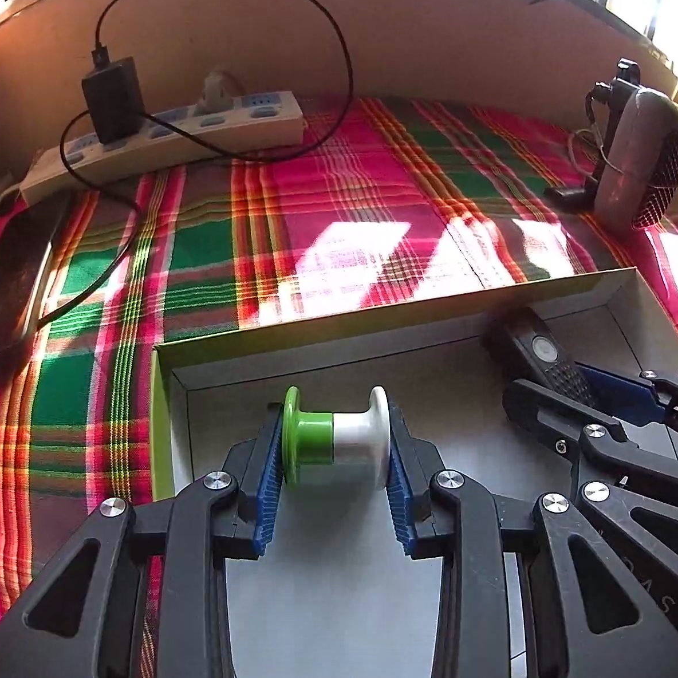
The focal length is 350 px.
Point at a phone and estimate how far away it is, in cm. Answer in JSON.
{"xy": [523, 345], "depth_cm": 12.6}
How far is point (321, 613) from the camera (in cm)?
9.0
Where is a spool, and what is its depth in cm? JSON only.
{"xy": [316, 438], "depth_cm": 10.1}
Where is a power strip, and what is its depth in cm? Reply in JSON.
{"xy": [259, 121], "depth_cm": 23.3}
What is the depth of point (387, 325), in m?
0.128
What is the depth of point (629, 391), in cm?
10.0
